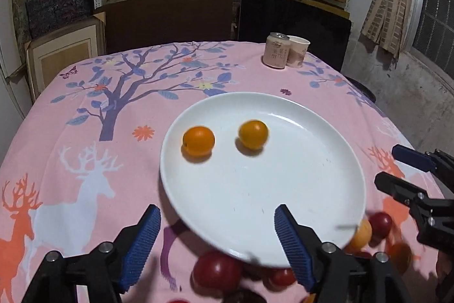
farther from viewpoint the white plate vs the can at pixel (278, 44)	The can
width across the larger orange at pixel (199, 139)	4 centimeters
the larger orange at pixel (199, 139) → the can at pixel (278, 44) length	37 centimeters
sensor-to-larger orange at pixel (199, 139) distance	22 centimeters
